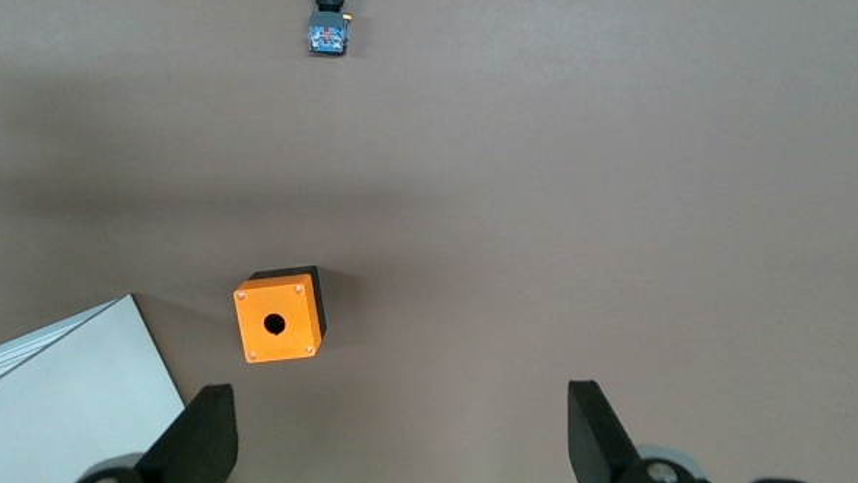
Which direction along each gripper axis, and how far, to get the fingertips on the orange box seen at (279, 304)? left: 14.7 centimeters, down: 10.5 centimeters, forward: 39.6 centimeters
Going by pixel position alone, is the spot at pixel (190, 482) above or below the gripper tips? below
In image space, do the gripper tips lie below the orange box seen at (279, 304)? yes
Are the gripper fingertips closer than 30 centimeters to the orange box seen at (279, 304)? no
